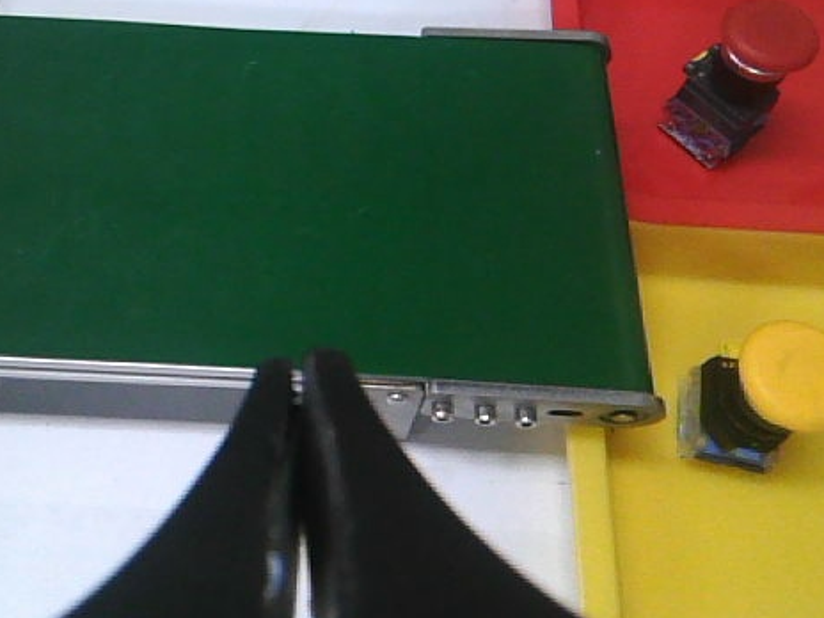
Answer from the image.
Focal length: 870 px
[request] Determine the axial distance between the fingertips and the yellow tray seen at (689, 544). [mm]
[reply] Approx. 166 millimeters.
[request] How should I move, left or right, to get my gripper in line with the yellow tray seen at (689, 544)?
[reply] Right.
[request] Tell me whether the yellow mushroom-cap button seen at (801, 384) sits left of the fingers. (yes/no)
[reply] No.
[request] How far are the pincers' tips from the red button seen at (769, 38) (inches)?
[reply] Approx. 12.4 inches.
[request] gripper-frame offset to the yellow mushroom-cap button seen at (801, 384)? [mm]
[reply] Right: 159 millimeters; down: 90 millimeters; forward: 148 millimeters.
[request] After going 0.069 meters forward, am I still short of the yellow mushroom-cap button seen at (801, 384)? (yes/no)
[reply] Yes.
